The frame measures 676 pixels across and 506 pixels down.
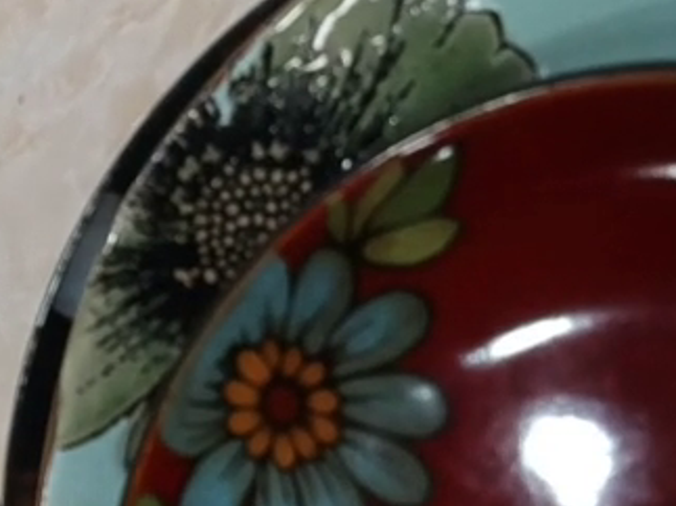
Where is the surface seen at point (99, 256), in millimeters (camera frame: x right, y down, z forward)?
(-41, 0, 181)

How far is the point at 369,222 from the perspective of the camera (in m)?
0.156

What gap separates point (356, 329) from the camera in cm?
16.0

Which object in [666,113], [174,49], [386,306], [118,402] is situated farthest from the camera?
[174,49]

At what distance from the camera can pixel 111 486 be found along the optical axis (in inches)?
7.00

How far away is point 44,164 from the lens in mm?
278

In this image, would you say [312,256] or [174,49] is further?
[174,49]

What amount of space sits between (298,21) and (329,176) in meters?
0.026

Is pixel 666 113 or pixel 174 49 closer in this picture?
pixel 666 113

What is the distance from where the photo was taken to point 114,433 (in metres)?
0.180

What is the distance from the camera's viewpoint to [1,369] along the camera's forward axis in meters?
0.269

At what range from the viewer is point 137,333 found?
0.594ft

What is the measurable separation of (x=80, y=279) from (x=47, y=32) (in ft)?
0.431

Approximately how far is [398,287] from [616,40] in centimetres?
4.8

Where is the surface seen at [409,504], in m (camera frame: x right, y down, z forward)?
(0.011, 0.037, 0.154)

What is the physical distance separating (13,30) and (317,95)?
0.154 meters

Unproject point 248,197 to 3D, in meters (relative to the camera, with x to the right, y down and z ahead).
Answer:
(-0.015, -0.009, 0.180)

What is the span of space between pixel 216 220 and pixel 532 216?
57 mm

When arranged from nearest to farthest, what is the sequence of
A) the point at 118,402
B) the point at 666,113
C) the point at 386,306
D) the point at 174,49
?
the point at 666,113
the point at 386,306
the point at 118,402
the point at 174,49

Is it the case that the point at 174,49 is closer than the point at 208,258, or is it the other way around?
the point at 208,258

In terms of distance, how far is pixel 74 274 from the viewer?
18.3 centimetres

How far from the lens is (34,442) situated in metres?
0.182
